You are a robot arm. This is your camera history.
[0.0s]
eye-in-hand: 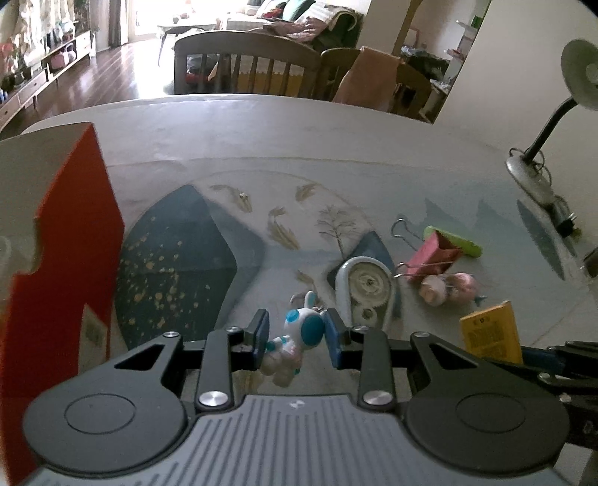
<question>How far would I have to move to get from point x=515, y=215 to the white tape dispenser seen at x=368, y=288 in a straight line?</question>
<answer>about 38.8 cm</answer>
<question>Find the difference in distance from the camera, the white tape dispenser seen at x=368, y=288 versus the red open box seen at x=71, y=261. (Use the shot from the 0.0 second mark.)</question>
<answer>about 9.9 cm</answer>
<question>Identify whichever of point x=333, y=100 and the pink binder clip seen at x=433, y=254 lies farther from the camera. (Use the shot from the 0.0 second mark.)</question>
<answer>point x=333, y=100</answer>
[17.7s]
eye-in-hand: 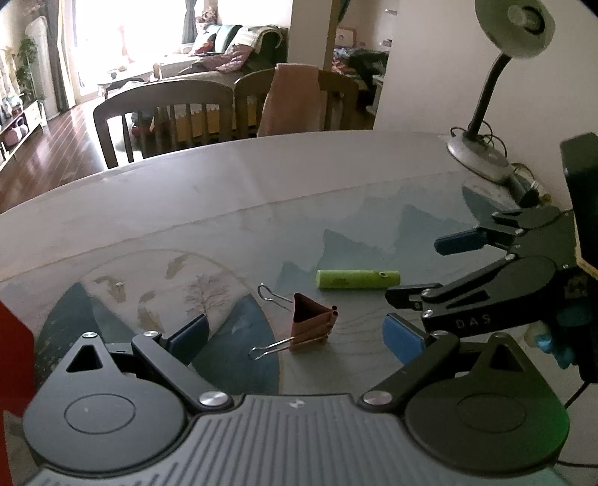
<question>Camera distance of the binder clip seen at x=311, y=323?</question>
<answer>about 18.8 cm</answer>
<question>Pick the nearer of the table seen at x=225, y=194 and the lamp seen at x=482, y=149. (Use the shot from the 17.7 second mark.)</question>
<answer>the table</answer>
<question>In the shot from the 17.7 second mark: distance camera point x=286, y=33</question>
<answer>about 149.6 cm</answer>
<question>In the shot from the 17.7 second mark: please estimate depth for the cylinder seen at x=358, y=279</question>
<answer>about 25.3 cm</answer>
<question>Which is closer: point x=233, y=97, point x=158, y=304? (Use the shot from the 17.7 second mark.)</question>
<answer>point x=158, y=304</answer>
